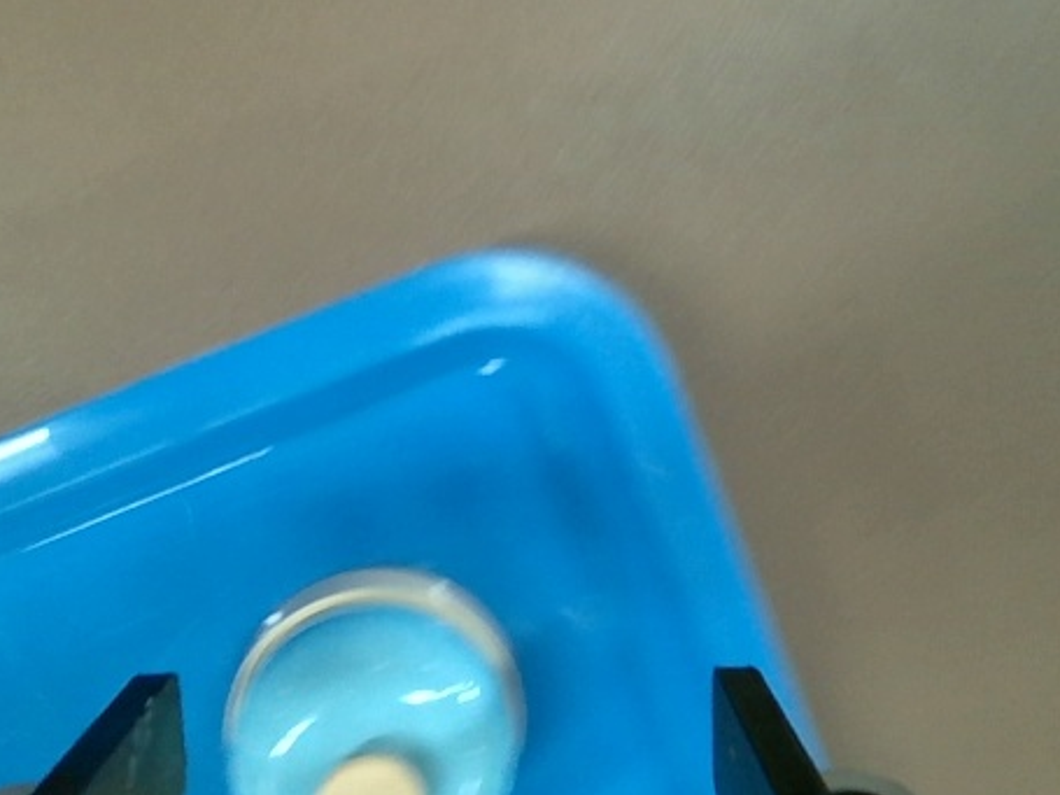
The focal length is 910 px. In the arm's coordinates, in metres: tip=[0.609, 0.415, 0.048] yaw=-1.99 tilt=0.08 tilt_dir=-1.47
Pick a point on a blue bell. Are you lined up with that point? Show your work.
Blue bell: at (373, 735)
Spot straight below the gripper: (445, 652)
Gap right in the image ≈ -0.014 m
Gap up in the image ≈ -0.012 m
Image right, in the arm's axes = (cos(yaw), sin(yaw)) = (cos(-1.99), sin(-1.99)) = (-0.407, -0.913)
Image up, in the arm's axes = (-sin(yaw), cos(yaw)) = (0.913, -0.407)
Move = gap right * image right + gap up * image up = -0.014 * (-0.407, -0.913) + (-0.012) * (0.913, -0.407) = (-0.005, 0.018) m
Goal = tip + move = (0.609, 0.415) + (-0.005, 0.018) = (0.604, 0.433) m
Length of the move = sqrt((-0.005)^2 + 0.018^2) = 0.019 m
Lined up (within 0.02 m)? 0.019 < 0.02, so yes
